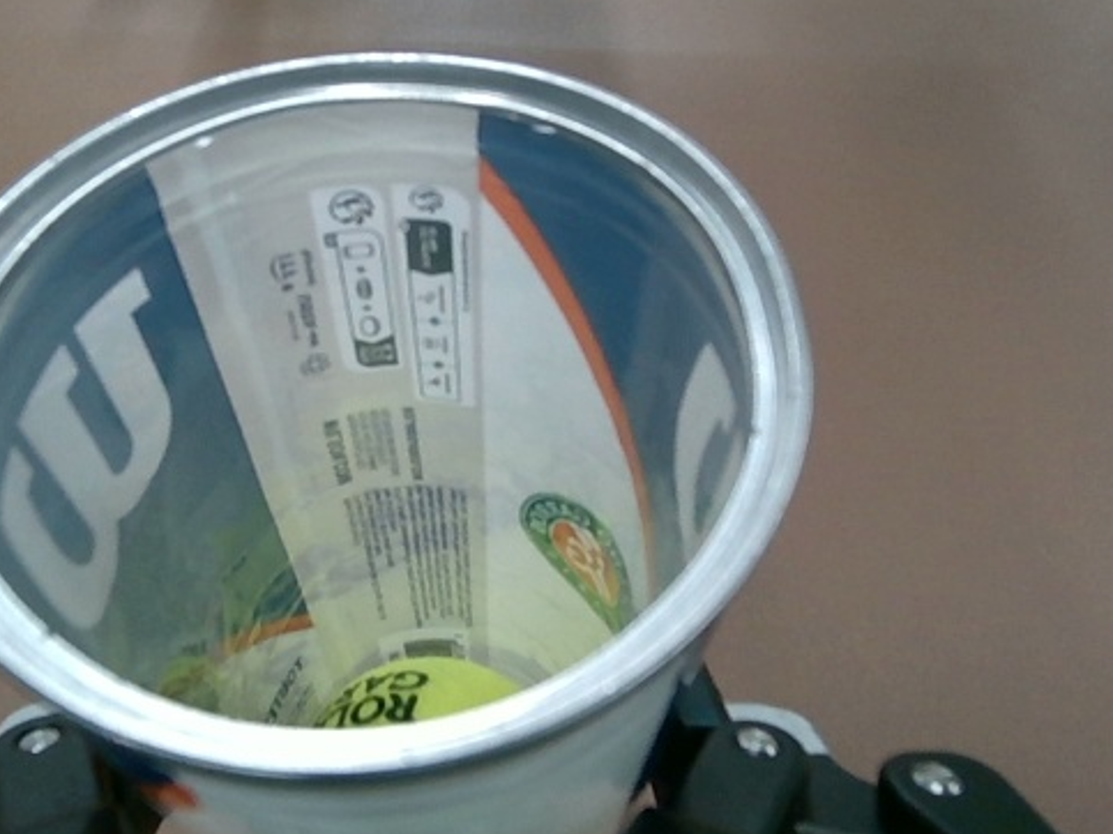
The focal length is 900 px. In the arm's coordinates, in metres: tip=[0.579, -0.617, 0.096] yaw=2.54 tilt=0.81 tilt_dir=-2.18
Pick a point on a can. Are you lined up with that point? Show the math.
Can: pixel (346, 365)
Where the gripper would land if it went straight down: (442, 807)
Error right in the picture: about -0.013 m
Error up in the picture: about 0.040 m
Picture right, in the arm's axes = (cos(yaw), sin(yaw)) = (cos(2.54), sin(2.54)) = (-0.824, 0.566)
Picture up, in the arm's axes = (-sin(yaw), cos(yaw)) = (-0.566, -0.824)
Move = error right * picture right + error up * picture up = -0.013 * (-0.824, 0.566) + 0.040 * (-0.566, -0.824) = (-0.012, -0.040) m
New position = tip + move = (0.579, -0.617) + (-0.012, -0.040) = (0.567, -0.657) m
Length of the move = sqrt((-0.012)^2 + (-0.040)^2) = 0.042 m
Lined up (within 0.02 m)? 0.042 >= 0.02, so no
